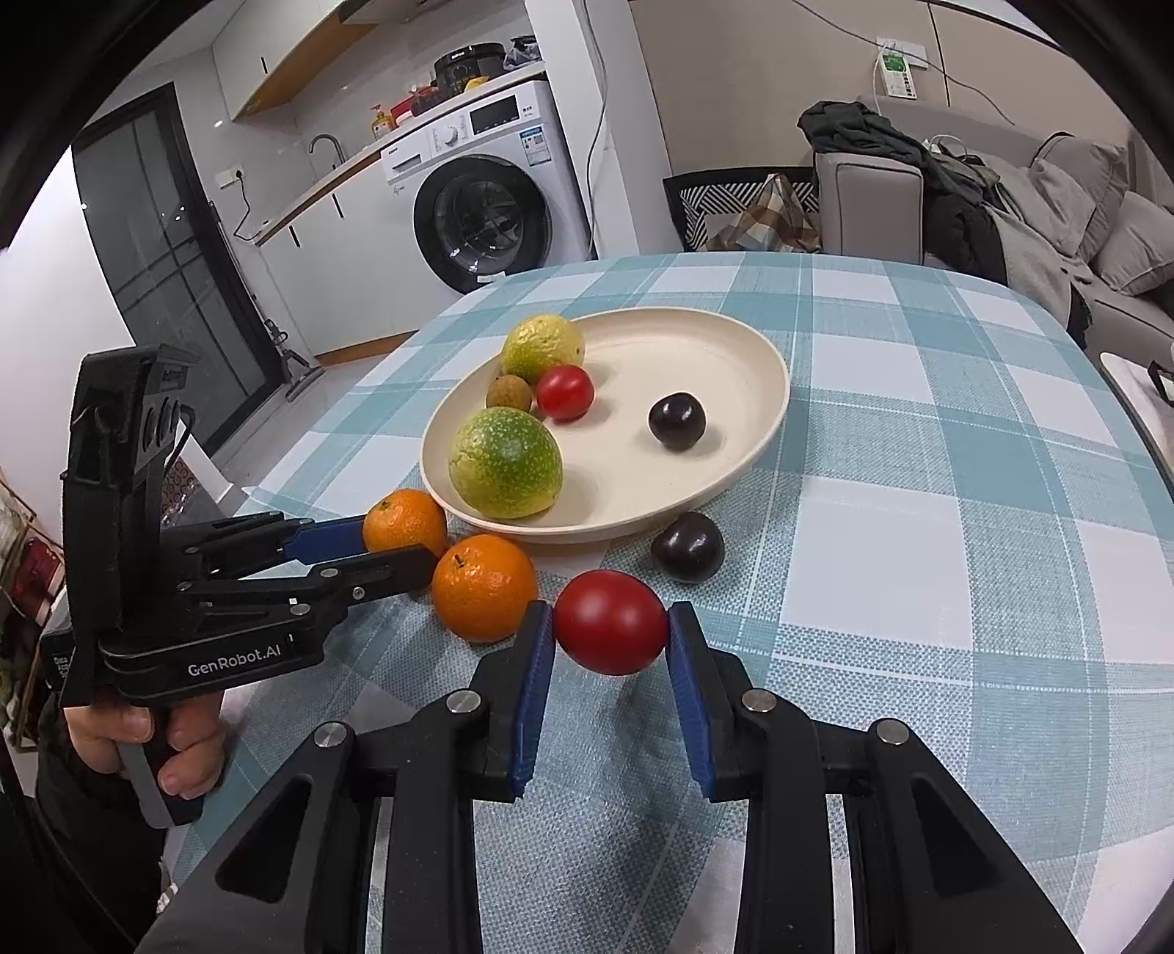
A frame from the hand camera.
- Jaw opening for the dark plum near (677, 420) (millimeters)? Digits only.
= 26
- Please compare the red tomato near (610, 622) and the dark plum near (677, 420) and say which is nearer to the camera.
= red tomato
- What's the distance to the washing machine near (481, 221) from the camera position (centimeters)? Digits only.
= 127.3
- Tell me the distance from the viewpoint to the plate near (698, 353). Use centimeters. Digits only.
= 26.4
